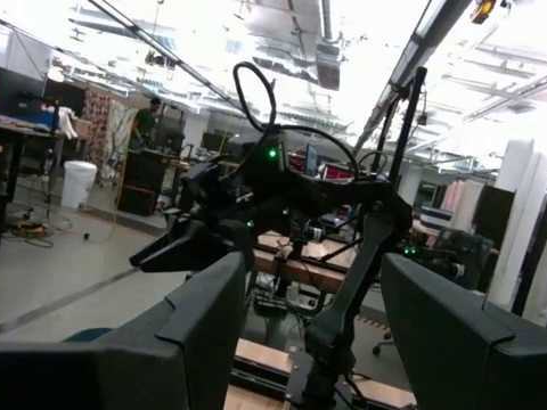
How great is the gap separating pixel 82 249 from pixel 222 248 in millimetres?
3778

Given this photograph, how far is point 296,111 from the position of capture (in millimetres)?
5623

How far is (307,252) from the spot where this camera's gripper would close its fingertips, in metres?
1.761

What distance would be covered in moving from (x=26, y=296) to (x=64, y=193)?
2636 mm

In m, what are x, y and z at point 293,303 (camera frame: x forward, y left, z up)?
(2.909, -0.159, -0.779)

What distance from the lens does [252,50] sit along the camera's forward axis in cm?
550.4

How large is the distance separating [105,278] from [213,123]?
327.0 centimetres

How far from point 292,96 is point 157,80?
203.1cm

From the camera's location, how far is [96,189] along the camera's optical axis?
213.13 inches

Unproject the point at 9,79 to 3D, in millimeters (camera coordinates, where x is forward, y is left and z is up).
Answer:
(3738, 2638, 1260)

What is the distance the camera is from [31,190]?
4873mm

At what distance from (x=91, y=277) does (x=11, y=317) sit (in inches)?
33.63

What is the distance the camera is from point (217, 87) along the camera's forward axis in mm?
5574

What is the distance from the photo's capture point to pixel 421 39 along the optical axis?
245.4cm

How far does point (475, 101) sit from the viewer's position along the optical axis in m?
4.885

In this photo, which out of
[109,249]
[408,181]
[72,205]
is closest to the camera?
[109,249]

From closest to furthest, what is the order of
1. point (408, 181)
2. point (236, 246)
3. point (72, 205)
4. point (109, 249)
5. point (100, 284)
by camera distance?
point (236, 246), point (100, 284), point (109, 249), point (72, 205), point (408, 181)

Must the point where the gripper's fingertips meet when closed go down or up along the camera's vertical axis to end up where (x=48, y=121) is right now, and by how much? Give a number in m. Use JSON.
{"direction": "up", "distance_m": 0.959}

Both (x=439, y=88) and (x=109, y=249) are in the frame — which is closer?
(x=109, y=249)

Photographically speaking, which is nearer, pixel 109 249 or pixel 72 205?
pixel 109 249

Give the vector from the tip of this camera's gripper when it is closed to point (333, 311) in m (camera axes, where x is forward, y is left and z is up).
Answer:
(0.569, -0.098, -0.177)

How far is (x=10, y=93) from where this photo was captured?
3.776 m

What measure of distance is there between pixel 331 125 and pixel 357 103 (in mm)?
505

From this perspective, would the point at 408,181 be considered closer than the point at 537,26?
No

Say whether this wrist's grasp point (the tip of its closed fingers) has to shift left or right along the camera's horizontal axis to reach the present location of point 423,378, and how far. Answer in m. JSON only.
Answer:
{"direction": "right", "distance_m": 0.020}

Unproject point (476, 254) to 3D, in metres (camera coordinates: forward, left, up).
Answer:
(2.839, -1.601, -0.390)

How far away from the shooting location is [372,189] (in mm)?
626
